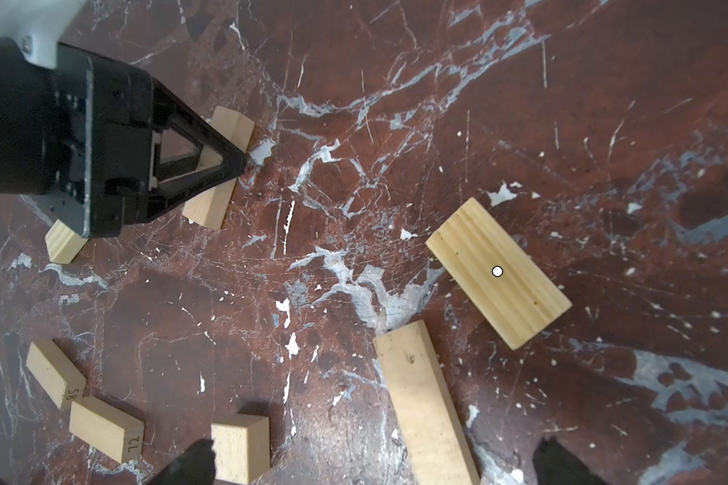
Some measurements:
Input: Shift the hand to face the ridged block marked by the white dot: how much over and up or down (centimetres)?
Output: 5.7 right, 2.5 up
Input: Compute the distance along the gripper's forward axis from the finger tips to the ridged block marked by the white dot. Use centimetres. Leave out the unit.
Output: 6.4
